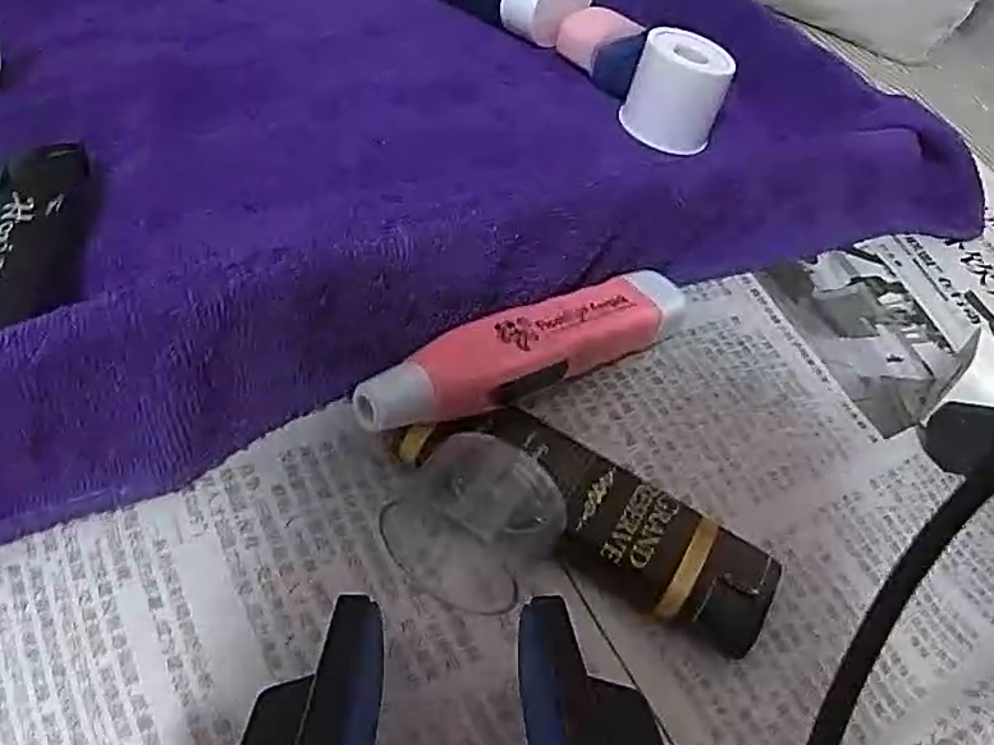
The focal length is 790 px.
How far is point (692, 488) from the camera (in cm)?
16.0
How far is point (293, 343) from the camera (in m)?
0.14
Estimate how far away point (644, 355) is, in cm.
18.0
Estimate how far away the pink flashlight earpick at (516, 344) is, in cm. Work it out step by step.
Actual span: about 1.6 cm
Endpoints: (504, 311), (533, 387)
Span in pixels = sqrt((533 - 504)^2 + (387 - 311)^2) = 81 px
Distance = focal length * actual span / span in pixels = 790 * 1.6 / 81 = 15.6 cm
